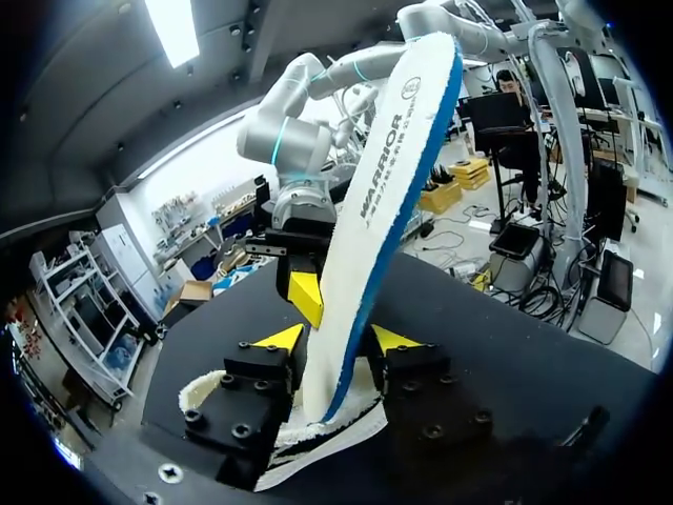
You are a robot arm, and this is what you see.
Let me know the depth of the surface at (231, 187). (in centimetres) Somewhere near 417.7 centimetres.
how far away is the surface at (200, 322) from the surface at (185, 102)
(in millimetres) About 4640 millimetres.
